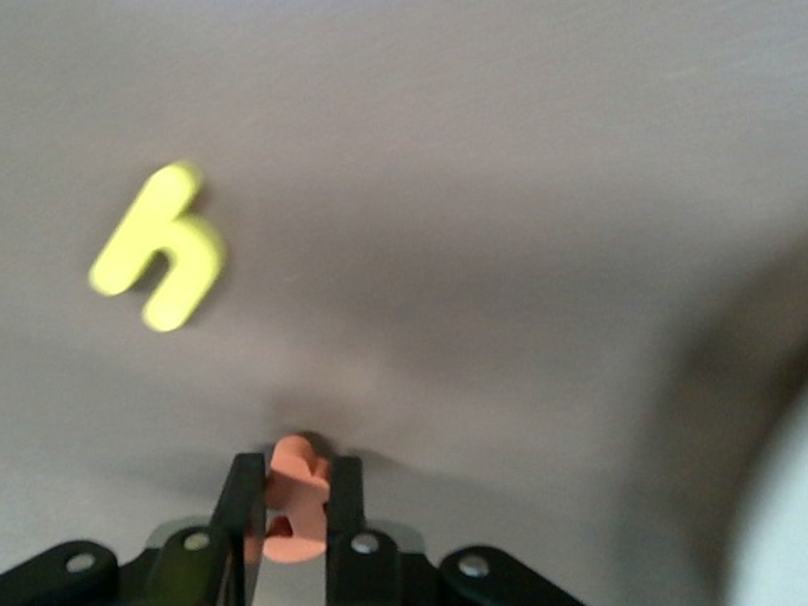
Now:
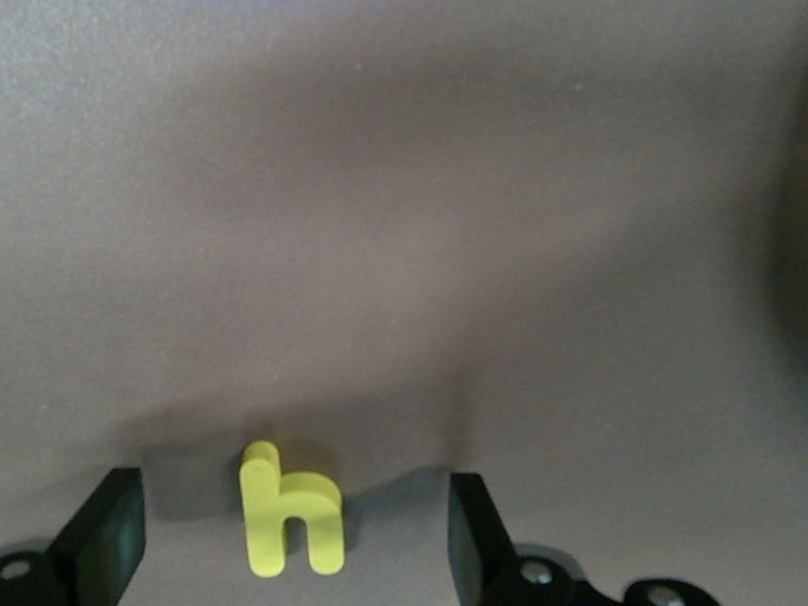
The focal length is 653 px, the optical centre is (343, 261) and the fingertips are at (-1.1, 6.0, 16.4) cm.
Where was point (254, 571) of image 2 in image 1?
[90, 276]
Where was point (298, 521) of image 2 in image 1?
[165, 262]
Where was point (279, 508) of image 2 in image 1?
[162, 233]
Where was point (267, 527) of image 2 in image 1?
[138, 242]
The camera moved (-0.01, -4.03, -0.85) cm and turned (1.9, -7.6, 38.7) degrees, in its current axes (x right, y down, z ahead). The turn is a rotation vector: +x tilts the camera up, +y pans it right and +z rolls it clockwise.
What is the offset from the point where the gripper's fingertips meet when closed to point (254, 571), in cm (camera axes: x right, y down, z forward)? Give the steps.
In image 1: (90, 276)
Lens distortion: small
With the camera's turn undone = (90, 276) rotated by (-1.9, 7.6, -38.7) degrees = (247, 418)
Shift in y = 418 − 571 = -153 px
Pixels from centre = 418 − 261 = 157 px
Depth = (focal length × move down − pixels from centre × move ahead) / shift = (653 × (-4.03) − 157 × (-0.85)) / (-153) = (-2631.59 − (-133.45)) / (-153) = -2498.14 / (-153) = 16.3 cm
Right of the camera = (x − centre x) × depth / focal length = (254 − 343) × 16.3 / 653 = -2.2 cm
Down from the camera = (y − centre y) × depth / focal length = (571 − 261) × 16.3 / 653 = 7.7 cm
From the fingertips = (right, down, depth) − fingertips = (-2.2, 7.7, 16.3) − (-1.1, 6.0, 16.4) = (-1.1, 1.7, -0.1) cm
Between the fingers? no
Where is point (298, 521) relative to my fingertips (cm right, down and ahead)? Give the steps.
In image 1: (165, 262)
Lens distortion: small
With the camera's turn undone = (165, 262) rotated by (-1.9, 7.6, -38.7) degrees = (294, 363)
Shift in y = 363 − 521 = -158 px
Pixels from centre = 363 − 261 = 102 px
Depth = (focal length × move down − pixels from centre × move ahead) / shift = (653 × (-4.03) − 102 × (-0.85)) / (-158) = (-2631.59 − (-86.7)) / (-158) = -2544.89 / (-158) = 16.1 cm
Right of the camera = (x − centre x) × depth / focal length = (298 − 343) × 16.1 / 653 = -1.1 cm
Down from the camera = (y − centre y) × depth / focal length = (521 − 261) × 16.1 / 653 = 6.4 cm
From the fingertips = (right, down, depth) − fingertips = (-1.1, 6.4, 16.1) − (-1.1, 6.0, 16.4) = (0.0, 0.4, -0.3) cm
Between the fingers? yes
